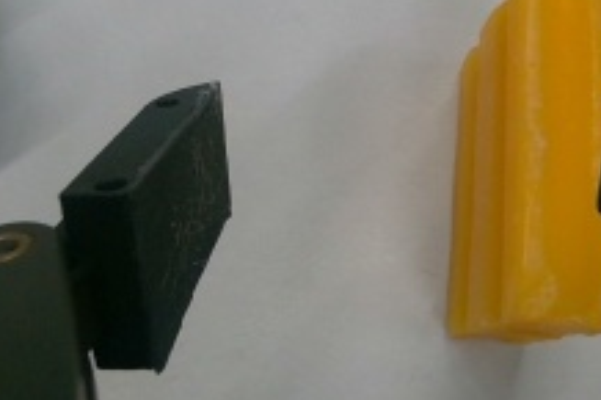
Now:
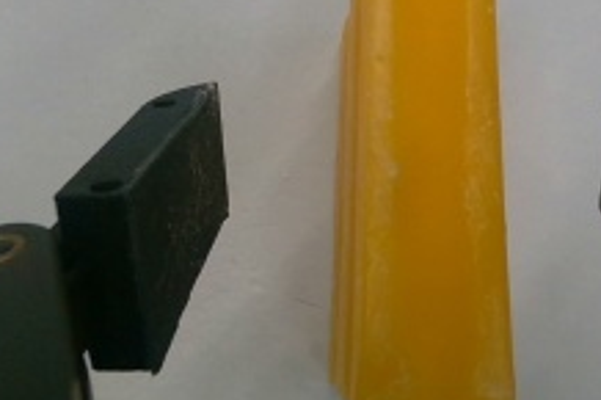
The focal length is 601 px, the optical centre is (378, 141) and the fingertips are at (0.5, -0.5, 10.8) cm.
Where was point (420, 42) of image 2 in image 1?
[559, 57]
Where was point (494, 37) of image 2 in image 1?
out of view
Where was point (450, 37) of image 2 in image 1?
[580, 55]
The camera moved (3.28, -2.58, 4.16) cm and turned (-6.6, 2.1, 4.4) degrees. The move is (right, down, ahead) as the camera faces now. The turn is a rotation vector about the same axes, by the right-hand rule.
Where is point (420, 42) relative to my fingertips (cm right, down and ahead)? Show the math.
In image 1: (559, 57)
Lens distortion: small
Without the rotation = (559, 57) rotated by (6.6, -2.1, -4.4) degrees = (530, -27)
Parallax in x = 530 - 420 = 110 px
Pixels from centre = 530 - 378 = 152 px
Depth = (focal length * move right - pixels from centre * move ahead) / parallax = (601 * 3.28 - 152 * 4.16) / 110 = (1971.28 - 632.32) / 110 = 1338.96 / 110 = 12.2 cm
Right of the camera = (x - centre x) * depth / focal length = (420 - 378) * 12.2 / 601 = 0.9 cm
Down from the camera = (y - centre y) * depth / focal length = (42 - 141) * 12.2 / 601 = -2.0 cm
Offset = (right, down, depth) - fingertips = (0.9, -2.0, 12.2) - (0.5, -0.5, 10.8) = (0.4, -1.5, 1.4) cm
Would closing now pinch that exact spot? no
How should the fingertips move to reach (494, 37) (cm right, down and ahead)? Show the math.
In image 1: out of view, so can't triangulate
Depth by eye ≈ 12.7 cm
Right of the camera = (x - centre x) * depth / focal length = (494 - 378) * 12.7 / 601 = 2.5 cm
Down from the camera = (y - centre y) * depth / focal length = (37 - 141) * 12.7 / 601 = -2.2 cm
Offset = (right, down, depth) - fingertips = (2.5, -2.2, 12.7) - (0.5, -0.5, 10.8) = (2.0, -1.7, 1.9) cm
Would closing now pinch that exact spot? no
